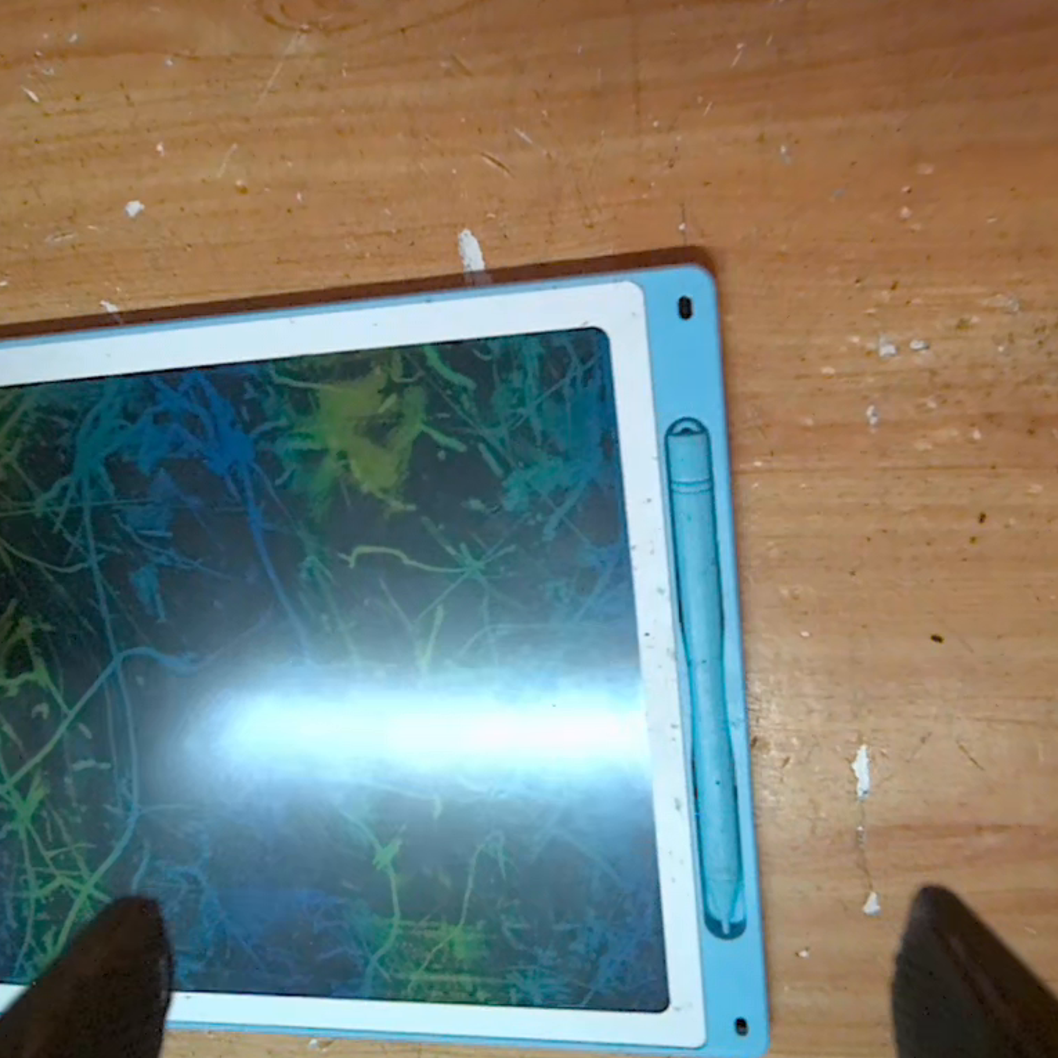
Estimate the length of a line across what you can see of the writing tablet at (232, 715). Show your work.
True size ≈ 18.8 cm
Opposite edges: (202, 318), (256, 1027)
Apparent size = √((256 - 202)² + (1027 - 318)²) = 711 px
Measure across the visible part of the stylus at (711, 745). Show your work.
True size ≈ 12.4 cm
Opposite edges: (686, 418), (726, 936)
Apparent size = √((726 - 686)² + (936 - 418)²) = 520 px
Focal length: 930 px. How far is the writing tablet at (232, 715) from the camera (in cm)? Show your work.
Depth = focal length · true size / apparent size = 930 · 18.8 / 711 = 24.6 cm
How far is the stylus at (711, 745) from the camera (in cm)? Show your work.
Depth = focal length · true size / apparent size = 930 · 12.4 / 520 = 22.2 cm
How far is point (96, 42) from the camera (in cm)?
22.5
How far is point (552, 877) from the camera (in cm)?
24.0
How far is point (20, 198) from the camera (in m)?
0.236
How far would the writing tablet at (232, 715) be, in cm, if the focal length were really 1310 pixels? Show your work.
Depth = focal length · true size / apparent size = 1310 · 18.8 / 711 = 34.6 cm
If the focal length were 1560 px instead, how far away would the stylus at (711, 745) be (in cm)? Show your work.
Depth = focal length · true size / apparent size = 1560 · 12.4 / 520 = 37.2 cm
